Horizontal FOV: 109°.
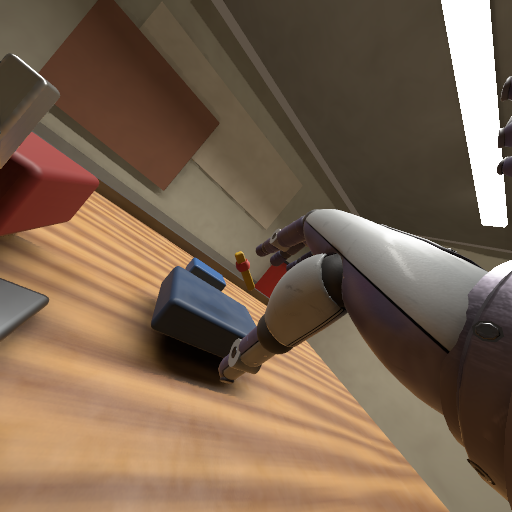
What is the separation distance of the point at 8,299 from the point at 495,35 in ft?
8.160

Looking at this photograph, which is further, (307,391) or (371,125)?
(371,125)

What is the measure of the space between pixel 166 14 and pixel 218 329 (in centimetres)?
407.6

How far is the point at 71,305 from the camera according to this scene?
0.674 ft

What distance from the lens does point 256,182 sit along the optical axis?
3440 mm

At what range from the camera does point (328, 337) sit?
3.397 meters

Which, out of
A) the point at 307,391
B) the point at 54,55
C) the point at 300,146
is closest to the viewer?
the point at 307,391

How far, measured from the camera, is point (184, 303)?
22.7 centimetres

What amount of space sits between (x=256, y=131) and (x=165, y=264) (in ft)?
11.435

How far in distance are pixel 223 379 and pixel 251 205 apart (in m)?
3.569

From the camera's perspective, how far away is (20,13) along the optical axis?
79.95 inches

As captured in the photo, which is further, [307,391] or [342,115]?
[342,115]

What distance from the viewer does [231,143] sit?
3098 mm

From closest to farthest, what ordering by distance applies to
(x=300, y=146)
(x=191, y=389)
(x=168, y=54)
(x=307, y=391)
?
(x=191, y=389) → (x=307, y=391) → (x=168, y=54) → (x=300, y=146)

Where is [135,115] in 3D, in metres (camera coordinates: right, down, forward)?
(-1.665, -1.941, 2.502)

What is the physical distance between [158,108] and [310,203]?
3.134 metres

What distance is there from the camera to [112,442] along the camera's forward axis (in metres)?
0.136

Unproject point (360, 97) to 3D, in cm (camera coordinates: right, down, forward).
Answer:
(115.0, -174.5, 199.3)

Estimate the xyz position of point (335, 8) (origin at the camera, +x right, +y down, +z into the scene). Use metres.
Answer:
(0.684, -2.130, 1.558)

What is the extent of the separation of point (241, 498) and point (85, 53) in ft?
12.846

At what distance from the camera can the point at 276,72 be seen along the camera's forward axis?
243.8 centimetres

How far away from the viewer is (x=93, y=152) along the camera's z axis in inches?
101.26

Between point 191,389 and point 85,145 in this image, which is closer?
point 191,389
